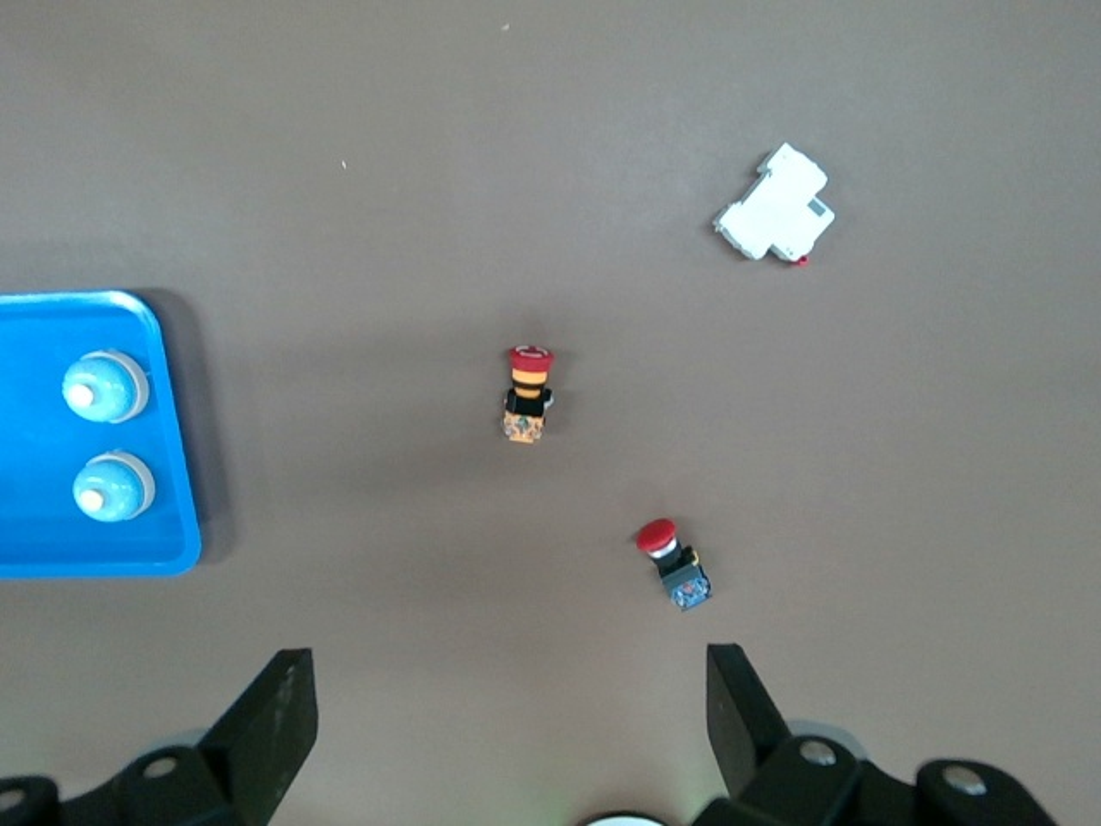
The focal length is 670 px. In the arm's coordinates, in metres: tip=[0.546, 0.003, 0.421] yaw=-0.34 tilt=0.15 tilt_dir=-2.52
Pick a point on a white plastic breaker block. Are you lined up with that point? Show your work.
White plastic breaker block: at (778, 205)
Spot straight below the gripper: (579, 367)
Offset right in the image: about 0.152 m
Offset up in the image: about 0.130 m
Image right, in the arm's axes = (cos(yaw), sin(yaw)) = (cos(-0.34), sin(-0.34)) = (0.943, -0.333)
Image up, in the arm's axes = (-sin(yaw), cos(yaw)) = (0.333, 0.943)
Move = offset right * image right + offset up * image up = 0.152 * (0.943, -0.333) + 0.130 * (0.333, 0.943) = (0.187, 0.072) m
Target = tip + move = (0.546, 0.003) + (0.187, 0.072) = (0.733, 0.075) m
Length of the move = sqrt(0.187^2 + 0.072^2) = 0.200 m
Lined up (within 0.02 m)? 0.200 >= 0.02, so no
